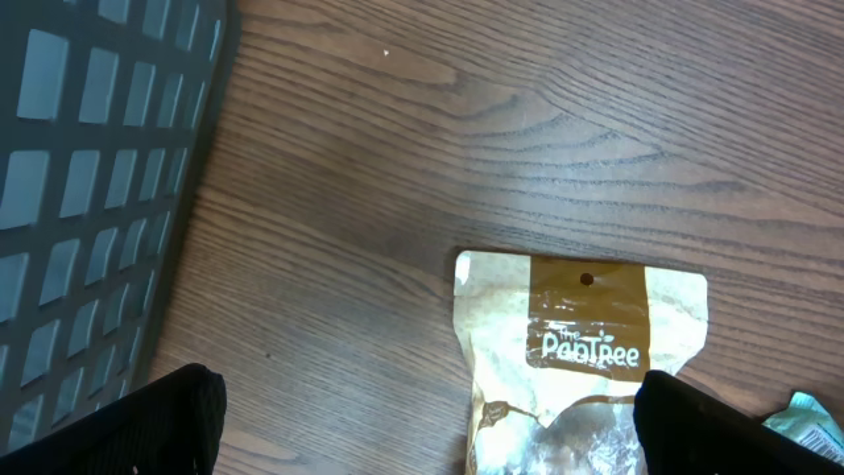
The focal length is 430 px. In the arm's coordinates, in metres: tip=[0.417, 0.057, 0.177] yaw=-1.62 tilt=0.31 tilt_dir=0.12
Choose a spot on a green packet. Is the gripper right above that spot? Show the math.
Green packet: pixel (805, 422)
Going straight down, the gripper lands at: (437, 248)
Offset right in the picture: about 0.240 m
Offset up in the picture: about -0.109 m
Picture right, in the arm's axes = (cos(yaw), sin(yaw)) = (cos(-1.62), sin(-1.62)) = (-0.049, -0.999)
Picture up, in the arm's axes = (-sin(yaw), cos(yaw)) = (0.999, -0.049)
Move = offset right * picture right + offset up * picture up = 0.240 * (-0.049, -0.999) + (-0.109) * (0.999, -0.049) = (-0.121, -0.234) m
New position = tip + move = (0.417, 0.057) + (-0.121, -0.234) = (0.296, -0.177) m
Length of the move = sqrt((-0.121)^2 + (-0.234)^2) = 0.263 m
Lined up (within 0.02 m)? 0.263 >= 0.02, so no
